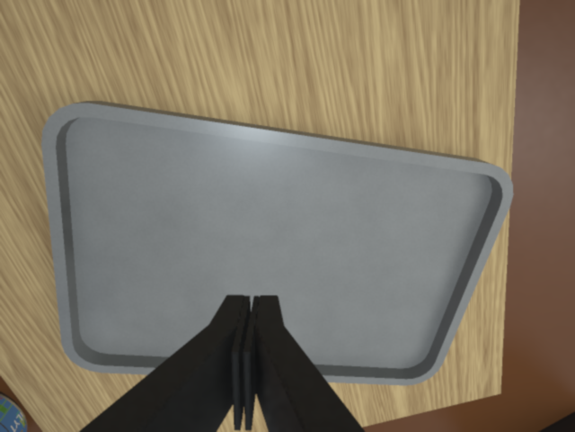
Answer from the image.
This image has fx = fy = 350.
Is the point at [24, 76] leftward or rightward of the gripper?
Left.
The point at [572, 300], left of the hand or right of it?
Right.
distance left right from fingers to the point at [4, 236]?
Left by 10.9 cm.
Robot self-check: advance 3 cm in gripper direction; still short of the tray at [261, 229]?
Yes.
